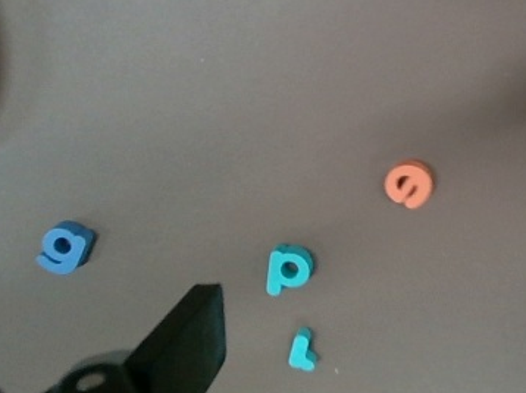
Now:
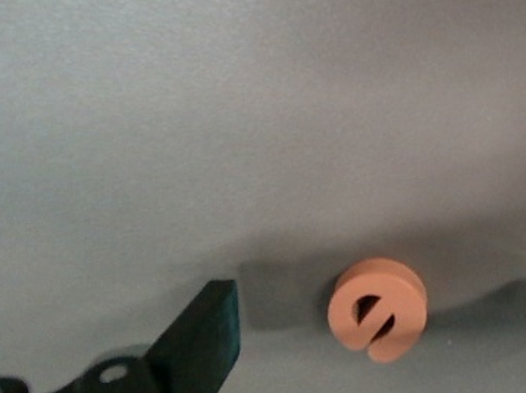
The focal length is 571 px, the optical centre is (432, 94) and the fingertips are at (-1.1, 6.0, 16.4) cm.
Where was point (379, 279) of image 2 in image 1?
[411, 169]
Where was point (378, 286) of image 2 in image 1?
[410, 172]
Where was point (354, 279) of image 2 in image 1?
[398, 168]
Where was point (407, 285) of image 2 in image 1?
[425, 174]
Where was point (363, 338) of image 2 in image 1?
[401, 196]
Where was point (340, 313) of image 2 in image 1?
[390, 182]
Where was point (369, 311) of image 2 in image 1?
[404, 183]
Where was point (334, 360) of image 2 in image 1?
[383, 203]
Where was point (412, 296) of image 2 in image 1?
[427, 179]
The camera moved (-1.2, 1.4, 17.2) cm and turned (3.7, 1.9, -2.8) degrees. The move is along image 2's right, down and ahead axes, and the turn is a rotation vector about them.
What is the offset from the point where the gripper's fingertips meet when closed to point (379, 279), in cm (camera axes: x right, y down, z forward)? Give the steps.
Same point in image 1: (411, 169)
Lens distortion: small
Corrected for the turn = (411, 169) rotated by (-3.7, -1.9, 2.8) degrees = (387, 205)
Disparity in y = 205 - 279 = -74 px
Pixels from centre = 205 - 94 = 111 px
Depth = (focal length * move down - pixels from centre * move ahead) / disparity = (571 * 1.4 - 111 * 17.2) / (-74) = (799.4 - 1909.2) / (-74) = -1109.8 / (-74) = 15.0 cm
Right of the camera = (x - centre x) * depth / focal length = (379 - 432) * 15.0 / 571 = -1.4 cm
Down from the camera = (y - centre y) * depth / focal length = (279 - 94) * 15.0 / 571 = 4.9 cm
From the fingertips = (right, down, depth) - fingertips = (-1.4, 4.9, 15.0) - (-1.1, 6.0, 16.4) = (-0.3, -1.1, -1.4) cm
Between the fingers? maybe
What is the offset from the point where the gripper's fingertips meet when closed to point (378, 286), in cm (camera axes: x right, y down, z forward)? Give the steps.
Same point in image 1: (410, 172)
Lens distortion: small
Corrected for the turn = (410, 172) rotated by (-3.7, -1.9, 2.8) degrees = (386, 208)
Disparity in y = 208 - 286 = -78 px
Pixels from centre = 208 - 94 = 114 px
Depth = (focal length * move down - pixels from centre * move ahead) / disparity = (571 * 1.4 - 114 * 17.2) / (-78) = (799.4 - 1960.8) / (-78) = -1161.4 / (-78) = 14.9 cm
Right of the camera = (x - centre x) * depth / focal length = (378 - 432) * 14.9 / 571 = -1.4 cm
Down from the camera = (y - centre y) * depth / focal length = (286 - 94) * 14.9 / 571 = 5.0 cm
From the fingertips = (right, down, depth) - fingertips = (-1.4, 5.0, 14.9) - (-1.1, 6.0, 16.4) = (-0.3, -1.0, -1.5) cm
Between the fingers? maybe
